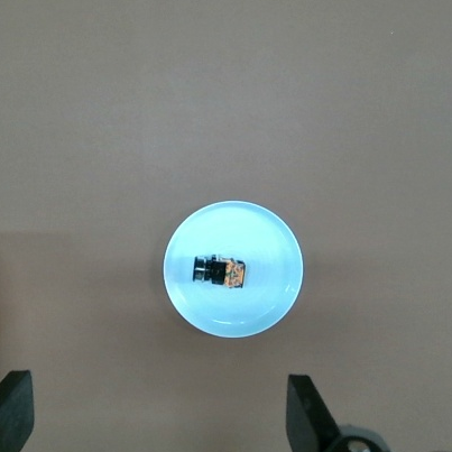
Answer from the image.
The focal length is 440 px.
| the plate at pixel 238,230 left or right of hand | Right. |
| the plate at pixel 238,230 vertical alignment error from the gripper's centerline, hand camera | Up by 6 mm. |
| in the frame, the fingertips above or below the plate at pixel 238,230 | Below. |
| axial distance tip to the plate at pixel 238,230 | 426 mm. |
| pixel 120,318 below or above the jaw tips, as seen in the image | Above. |
